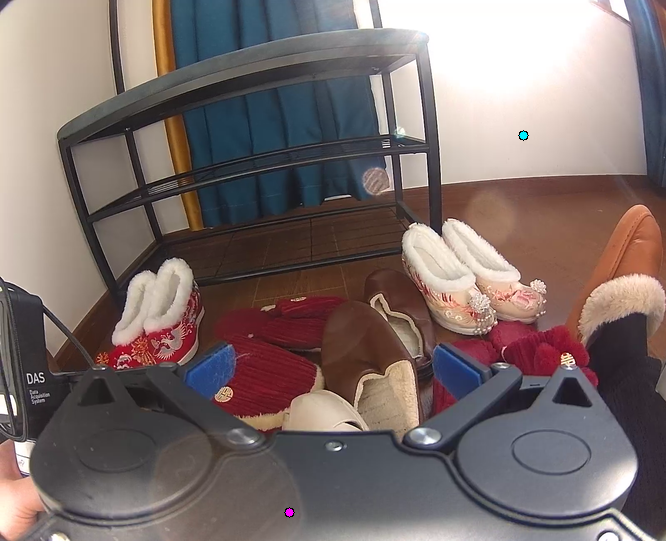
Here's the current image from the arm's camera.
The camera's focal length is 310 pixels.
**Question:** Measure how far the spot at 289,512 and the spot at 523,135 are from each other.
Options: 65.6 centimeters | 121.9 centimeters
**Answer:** 121.9 centimeters

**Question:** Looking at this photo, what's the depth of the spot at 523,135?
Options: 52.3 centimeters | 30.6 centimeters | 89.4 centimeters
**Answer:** 89.4 centimeters

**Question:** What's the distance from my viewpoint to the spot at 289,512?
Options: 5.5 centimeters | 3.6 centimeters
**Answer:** 3.6 centimeters

